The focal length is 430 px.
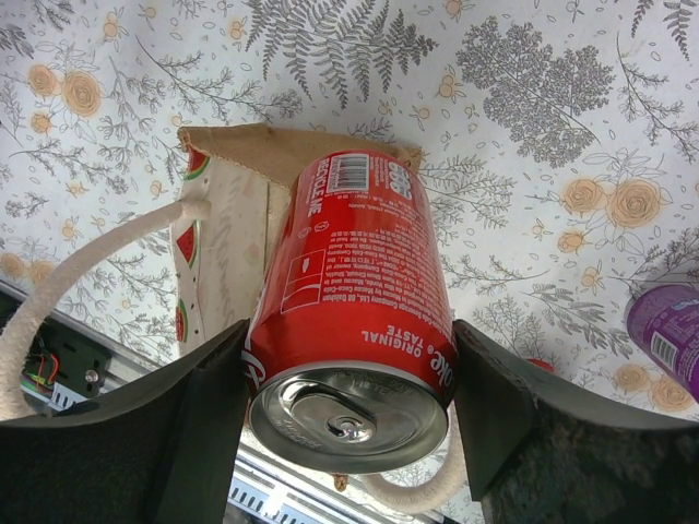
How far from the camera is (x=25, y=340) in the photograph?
0.166m

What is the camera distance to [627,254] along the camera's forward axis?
357mm

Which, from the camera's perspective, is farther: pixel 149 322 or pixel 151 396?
pixel 149 322

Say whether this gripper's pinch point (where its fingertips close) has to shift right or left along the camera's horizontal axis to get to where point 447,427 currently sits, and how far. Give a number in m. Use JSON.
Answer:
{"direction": "right", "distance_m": 0.026}

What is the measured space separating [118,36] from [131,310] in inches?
10.45

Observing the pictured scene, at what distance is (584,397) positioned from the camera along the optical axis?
3.14 inches

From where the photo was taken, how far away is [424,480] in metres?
0.456

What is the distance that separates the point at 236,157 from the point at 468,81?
202 millimetres

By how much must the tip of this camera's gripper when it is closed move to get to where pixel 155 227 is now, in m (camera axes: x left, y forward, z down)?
(0.105, 0.078, -0.040)

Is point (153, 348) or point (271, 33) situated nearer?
point (271, 33)

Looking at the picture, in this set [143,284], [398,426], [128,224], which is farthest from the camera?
[143,284]

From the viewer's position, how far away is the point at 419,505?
176 mm

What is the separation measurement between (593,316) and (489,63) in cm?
23.3

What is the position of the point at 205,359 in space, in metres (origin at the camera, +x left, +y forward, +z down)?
(0.036, 0.105, 0.023)

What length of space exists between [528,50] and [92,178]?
41.0cm

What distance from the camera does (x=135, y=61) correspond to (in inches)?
14.86

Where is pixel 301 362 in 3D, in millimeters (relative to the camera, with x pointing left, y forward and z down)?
(12, 103, 23)

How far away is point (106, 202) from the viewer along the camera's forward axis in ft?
1.387

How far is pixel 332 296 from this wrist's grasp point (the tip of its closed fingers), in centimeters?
4.0

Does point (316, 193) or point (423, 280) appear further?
point (316, 193)

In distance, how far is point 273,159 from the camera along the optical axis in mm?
288

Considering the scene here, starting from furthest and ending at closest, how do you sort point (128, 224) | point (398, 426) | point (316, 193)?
point (128, 224) > point (316, 193) > point (398, 426)

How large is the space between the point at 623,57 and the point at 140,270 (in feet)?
1.536

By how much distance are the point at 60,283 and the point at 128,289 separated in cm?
29.4

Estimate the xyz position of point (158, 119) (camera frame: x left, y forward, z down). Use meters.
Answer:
(0.178, 0.389, -0.135)

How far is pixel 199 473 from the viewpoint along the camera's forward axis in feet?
0.304

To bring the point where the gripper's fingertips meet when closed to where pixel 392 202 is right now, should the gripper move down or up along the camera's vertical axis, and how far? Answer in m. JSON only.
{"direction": "up", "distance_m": 0.041}
